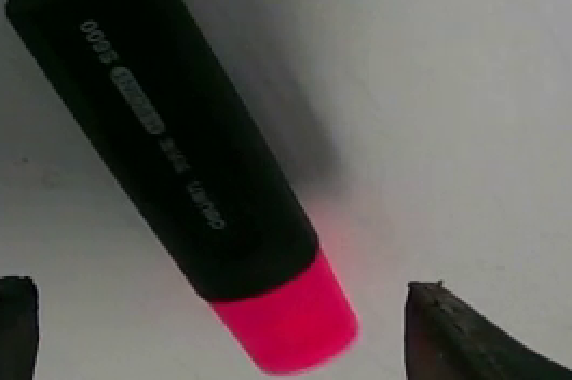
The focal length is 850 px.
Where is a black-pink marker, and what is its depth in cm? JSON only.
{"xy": [102, 20], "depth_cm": 12.5}
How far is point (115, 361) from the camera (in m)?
0.21
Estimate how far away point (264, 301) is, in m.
0.17
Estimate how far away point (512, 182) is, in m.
0.18
